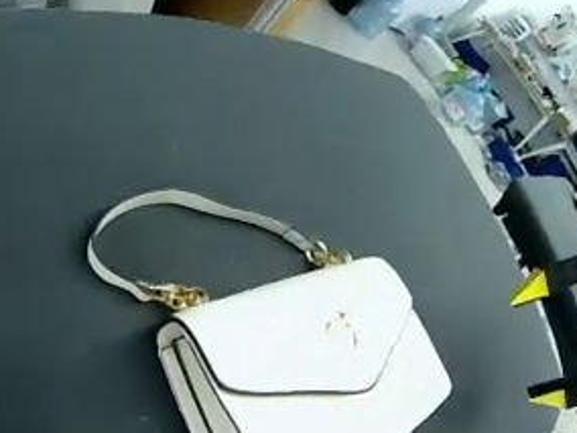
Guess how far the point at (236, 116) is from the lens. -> Approximately 43.2 cm.
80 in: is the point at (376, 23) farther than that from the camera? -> Yes.
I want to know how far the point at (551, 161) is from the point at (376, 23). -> Approximately 244.3 cm.
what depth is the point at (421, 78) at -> Approximately 417.1 cm.
